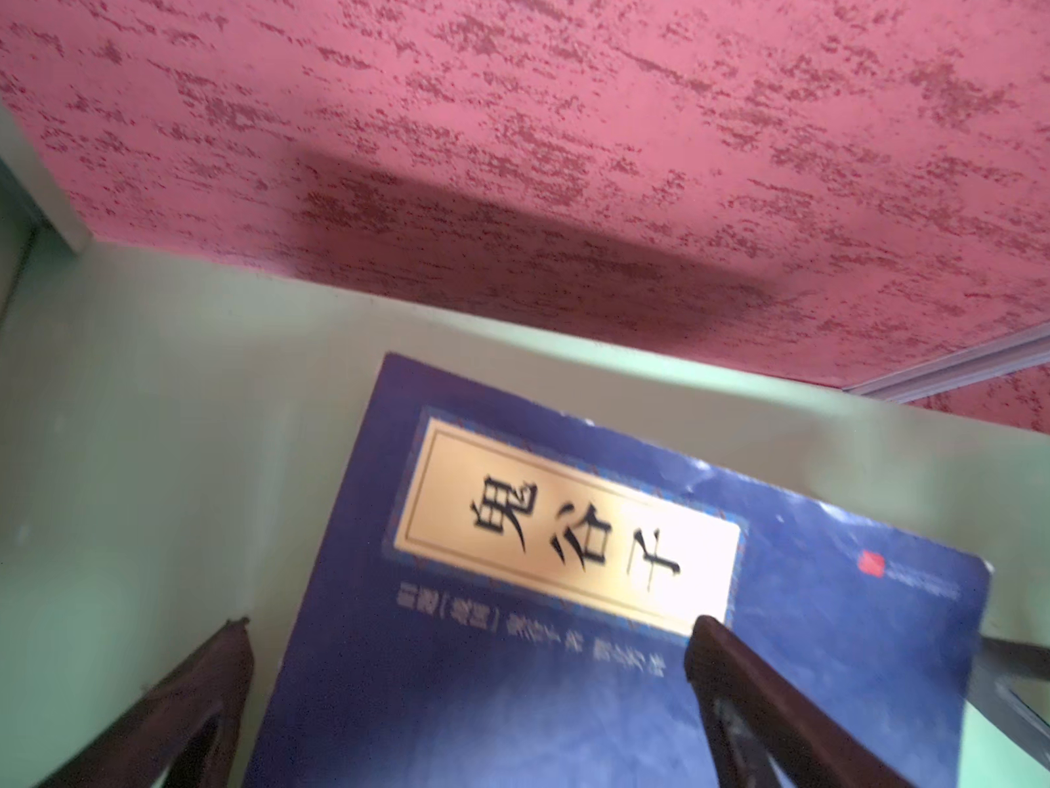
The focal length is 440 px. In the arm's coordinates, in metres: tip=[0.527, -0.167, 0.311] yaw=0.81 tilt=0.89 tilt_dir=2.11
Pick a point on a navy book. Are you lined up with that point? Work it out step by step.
Navy book: pixel (529, 553)
Going straight down, the gripper lands at: (452, 643)
Error right in the image ≈ 0.018 m
Error up in the image ≈ 0.019 m
Image right, in the arm's axes = (cos(yaw), sin(yaw)) = (cos(0.81), sin(0.81)) = (0.689, 0.724)
Image up, in the arm's axes = (-sin(yaw), cos(yaw)) = (-0.724, 0.689)
Move = error right × image right + error up × image up = 0.018 × (0.689, 0.724) + 0.019 × (-0.724, 0.689) = (-0.001, 0.026) m
New position = tip + move = (0.527, -0.167) + (-0.001, 0.026) = (0.526, -0.141) m
Distance to move = √((-0.001)² + 0.026²) = 0.026 m
Lined up (within 0.02 m)? 0.026 ≥ 0.02, so no
